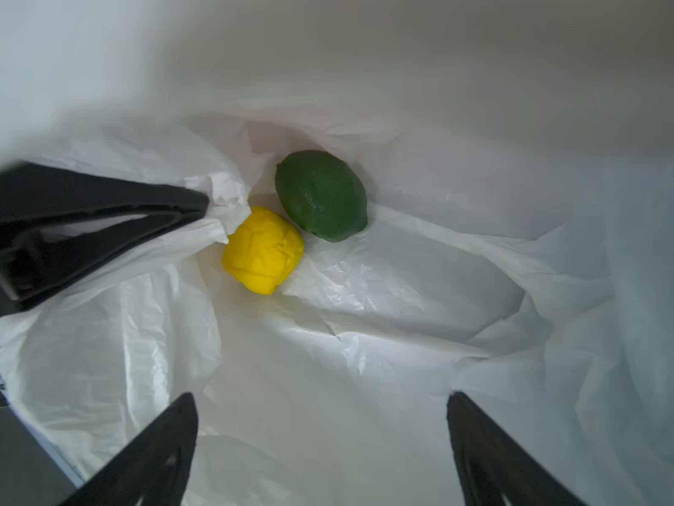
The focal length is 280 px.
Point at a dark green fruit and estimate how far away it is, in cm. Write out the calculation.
Pixel: (321, 190)
Opposite edges: (286, 212), (357, 176)
Span in pixels = sqrt((357 - 286)^2 + (212 - 176)^2) = 80 px
True span: about 6.5 cm
Distance from the camera = focal length * true span / span in pixels = 280 * 6.5 / 80 = 22.8 cm
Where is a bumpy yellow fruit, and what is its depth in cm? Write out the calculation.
Pixel: (262, 255)
Opposite edges: (239, 281), (286, 221)
Span in pixels = sqrt((286 - 239)^2 + (281 - 221)^2) = 76 px
True span: about 6.3 cm
Distance from the camera = focal length * true span / span in pixels = 280 * 6.3 / 76 = 23.2 cm
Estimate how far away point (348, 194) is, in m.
0.228
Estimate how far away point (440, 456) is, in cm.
24.4
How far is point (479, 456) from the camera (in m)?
0.077
